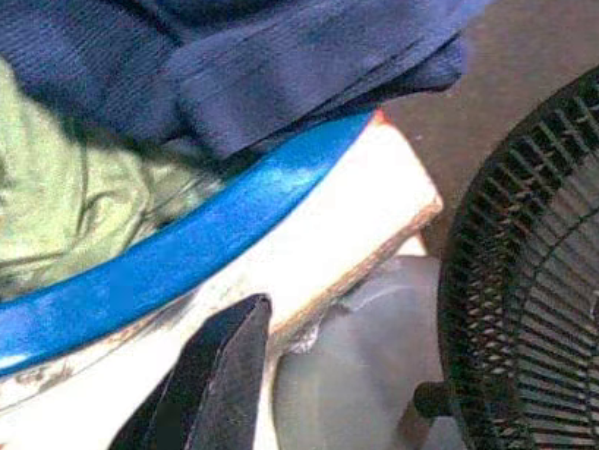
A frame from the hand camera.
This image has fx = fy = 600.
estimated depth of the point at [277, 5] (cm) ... 12.6
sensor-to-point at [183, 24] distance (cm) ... 14.3
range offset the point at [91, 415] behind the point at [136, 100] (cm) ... 23.7
